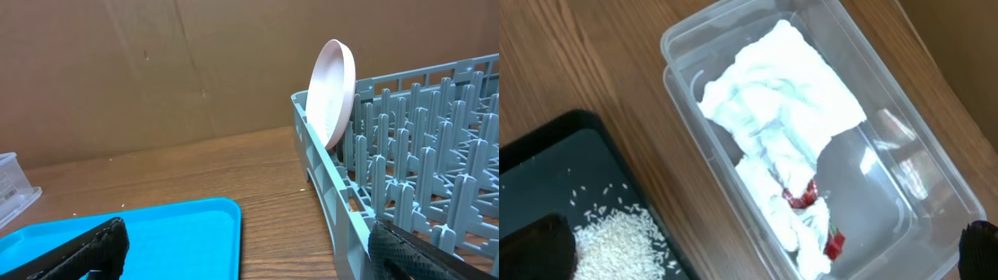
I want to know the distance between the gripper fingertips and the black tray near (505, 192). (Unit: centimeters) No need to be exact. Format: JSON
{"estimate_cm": 40}

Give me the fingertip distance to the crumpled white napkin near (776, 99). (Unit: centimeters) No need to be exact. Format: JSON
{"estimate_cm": 35}

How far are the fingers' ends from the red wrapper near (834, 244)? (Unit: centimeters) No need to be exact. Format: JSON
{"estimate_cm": 36}

